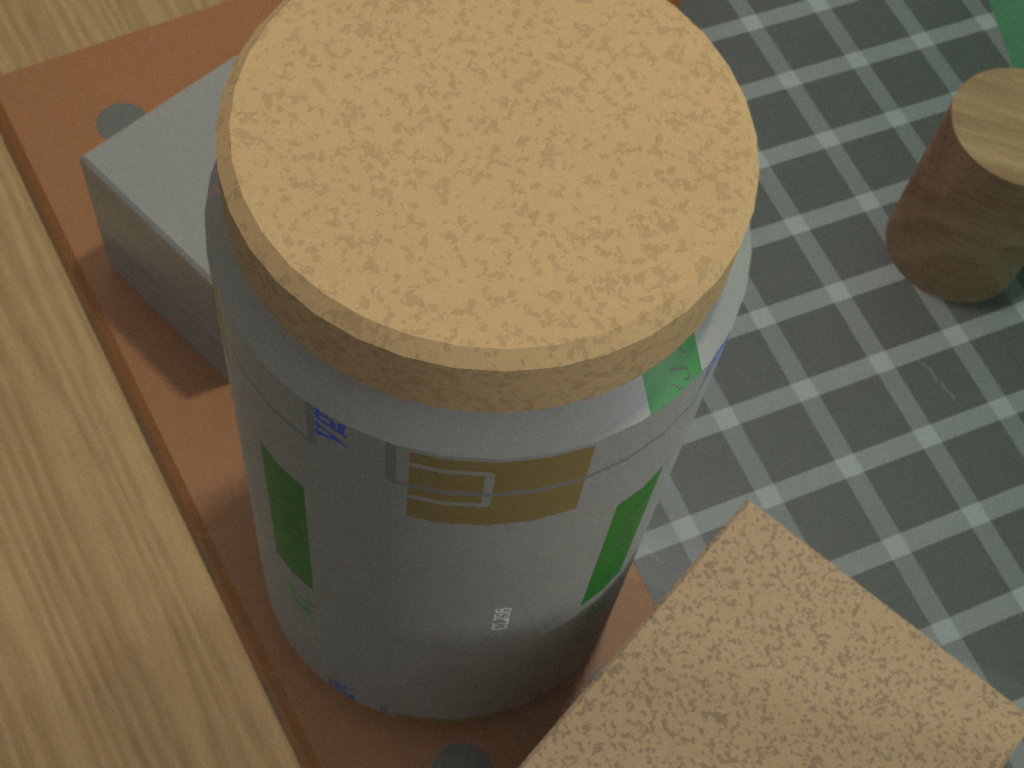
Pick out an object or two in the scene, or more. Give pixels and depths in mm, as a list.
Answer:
- jar [469,321]: 176 mm

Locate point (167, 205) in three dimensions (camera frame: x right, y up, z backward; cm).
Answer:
(-7.4, 3.8, -31.0)

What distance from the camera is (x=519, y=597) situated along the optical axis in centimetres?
23.8

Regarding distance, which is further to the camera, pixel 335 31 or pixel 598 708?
pixel 598 708

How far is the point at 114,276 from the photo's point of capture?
352 millimetres

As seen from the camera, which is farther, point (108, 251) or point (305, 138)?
point (108, 251)

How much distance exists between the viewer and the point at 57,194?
1.188ft

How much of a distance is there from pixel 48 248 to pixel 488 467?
127.1 centimetres

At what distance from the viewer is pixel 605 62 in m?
0.198

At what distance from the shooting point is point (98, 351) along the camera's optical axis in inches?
52.22

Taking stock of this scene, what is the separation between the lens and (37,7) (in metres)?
1.518

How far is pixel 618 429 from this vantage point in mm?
193

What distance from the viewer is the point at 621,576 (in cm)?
27.2

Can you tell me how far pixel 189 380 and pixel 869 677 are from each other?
171 mm

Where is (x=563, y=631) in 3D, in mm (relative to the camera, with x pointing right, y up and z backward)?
(10, -46, -268)

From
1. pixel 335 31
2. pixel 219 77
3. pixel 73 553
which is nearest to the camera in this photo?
pixel 335 31

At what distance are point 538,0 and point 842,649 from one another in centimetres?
13.1

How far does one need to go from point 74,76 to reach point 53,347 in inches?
39.12
